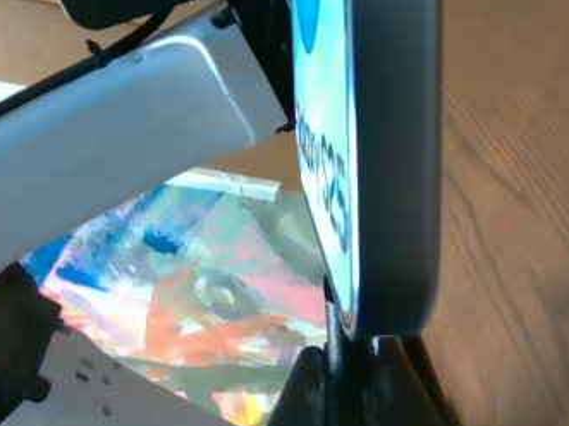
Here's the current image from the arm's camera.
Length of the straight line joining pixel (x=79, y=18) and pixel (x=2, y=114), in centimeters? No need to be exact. It's about 6 cm.
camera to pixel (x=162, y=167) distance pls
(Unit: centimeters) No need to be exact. The camera is 25 cm from pixel (x=162, y=167).
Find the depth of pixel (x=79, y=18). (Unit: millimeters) Roughly 217 mm from the viewpoint.
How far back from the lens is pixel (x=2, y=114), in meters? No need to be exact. It's about 0.25 m away.
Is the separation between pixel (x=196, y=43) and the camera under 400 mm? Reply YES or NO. YES
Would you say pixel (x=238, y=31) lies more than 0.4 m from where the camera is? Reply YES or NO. NO
